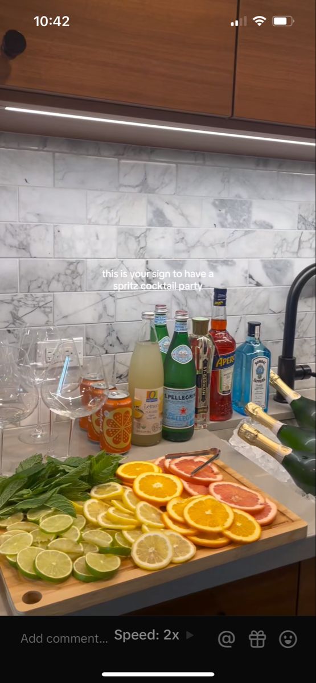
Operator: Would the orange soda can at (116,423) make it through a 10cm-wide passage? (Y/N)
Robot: Y.
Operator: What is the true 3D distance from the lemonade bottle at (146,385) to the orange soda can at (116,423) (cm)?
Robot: About 11.3cm, straight-line.
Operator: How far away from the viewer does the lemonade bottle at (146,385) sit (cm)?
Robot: Around 157.0cm.
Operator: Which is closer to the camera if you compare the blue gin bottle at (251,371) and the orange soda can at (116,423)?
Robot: The orange soda can is closest.
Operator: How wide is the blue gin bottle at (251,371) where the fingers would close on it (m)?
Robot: 0.084m wide.
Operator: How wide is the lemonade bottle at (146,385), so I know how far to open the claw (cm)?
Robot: 7.2cm or so.
